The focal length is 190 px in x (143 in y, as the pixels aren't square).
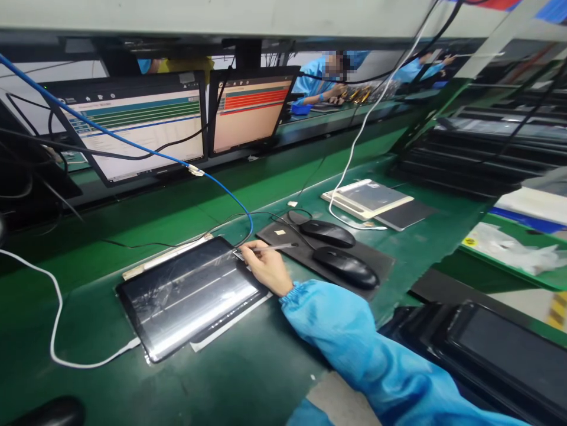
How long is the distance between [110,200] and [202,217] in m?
0.310

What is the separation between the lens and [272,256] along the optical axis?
33.6 centimetres

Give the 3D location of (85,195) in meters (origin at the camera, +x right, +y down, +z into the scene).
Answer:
(-0.555, -0.071, 0.375)

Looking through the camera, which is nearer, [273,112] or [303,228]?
[303,228]

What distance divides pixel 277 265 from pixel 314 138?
1.008 metres

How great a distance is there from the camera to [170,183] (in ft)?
1.813

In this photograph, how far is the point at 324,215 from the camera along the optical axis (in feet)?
1.953

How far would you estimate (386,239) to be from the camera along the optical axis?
57.7 cm

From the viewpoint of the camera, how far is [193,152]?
56.7cm

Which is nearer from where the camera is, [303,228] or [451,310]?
[303,228]

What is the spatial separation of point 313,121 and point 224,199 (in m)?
1.811

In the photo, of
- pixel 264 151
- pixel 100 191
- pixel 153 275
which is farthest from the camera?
pixel 264 151

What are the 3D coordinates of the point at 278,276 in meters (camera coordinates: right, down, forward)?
(-0.010, 0.136, 0.324)

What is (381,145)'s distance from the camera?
1.125m

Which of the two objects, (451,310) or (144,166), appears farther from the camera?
(451,310)

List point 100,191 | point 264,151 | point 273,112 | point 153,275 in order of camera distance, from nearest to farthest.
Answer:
1. point 153,275
2. point 100,191
3. point 273,112
4. point 264,151

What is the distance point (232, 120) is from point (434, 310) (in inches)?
34.84

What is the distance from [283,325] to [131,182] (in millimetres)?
615

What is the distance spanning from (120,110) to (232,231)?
46.7cm

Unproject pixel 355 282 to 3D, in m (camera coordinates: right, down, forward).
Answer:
(0.119, 0.171, 0.428)

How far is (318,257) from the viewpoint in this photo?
0.440 m

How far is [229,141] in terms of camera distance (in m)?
0.688

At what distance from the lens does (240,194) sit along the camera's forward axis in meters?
0.607
